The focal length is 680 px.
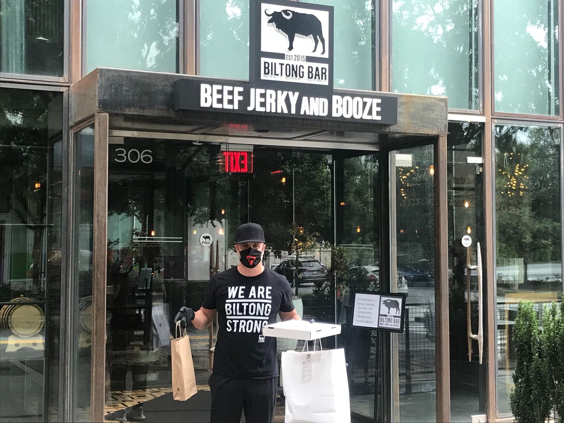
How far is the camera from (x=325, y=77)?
18.2 feet

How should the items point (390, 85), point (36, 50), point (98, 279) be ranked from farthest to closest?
1. point (390, 85)
2. point (36, 50)
3. point (98, 279)

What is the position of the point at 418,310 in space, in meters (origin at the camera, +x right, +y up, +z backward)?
(1.36, -0.98, -6.81)

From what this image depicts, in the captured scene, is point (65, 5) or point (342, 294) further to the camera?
point (342, 294)

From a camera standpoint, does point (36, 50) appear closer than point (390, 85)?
Yes

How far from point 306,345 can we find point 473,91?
3820 mm

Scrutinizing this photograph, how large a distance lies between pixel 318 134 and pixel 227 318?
258 cm

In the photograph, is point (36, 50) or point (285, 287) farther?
point (36, 50)

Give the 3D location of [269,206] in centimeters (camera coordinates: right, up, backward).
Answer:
(-13, 5, -707)

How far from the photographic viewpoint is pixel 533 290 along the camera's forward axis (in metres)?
7.49

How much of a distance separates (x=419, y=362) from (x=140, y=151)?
135 inches

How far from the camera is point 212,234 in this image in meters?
6.72

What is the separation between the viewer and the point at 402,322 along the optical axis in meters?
6.61

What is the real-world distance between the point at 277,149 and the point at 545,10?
11.5 feet

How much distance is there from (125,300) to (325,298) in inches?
84.1

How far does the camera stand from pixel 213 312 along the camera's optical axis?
15.8ft

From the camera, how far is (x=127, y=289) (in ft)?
21.0

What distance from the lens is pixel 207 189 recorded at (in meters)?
6.68

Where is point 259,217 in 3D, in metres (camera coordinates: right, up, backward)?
(-0.23, -0.06, -7.01)

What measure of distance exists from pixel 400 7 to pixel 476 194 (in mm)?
2130

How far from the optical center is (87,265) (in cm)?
507

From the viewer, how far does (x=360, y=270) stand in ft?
24.0

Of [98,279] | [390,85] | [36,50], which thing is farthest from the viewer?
[390,85]
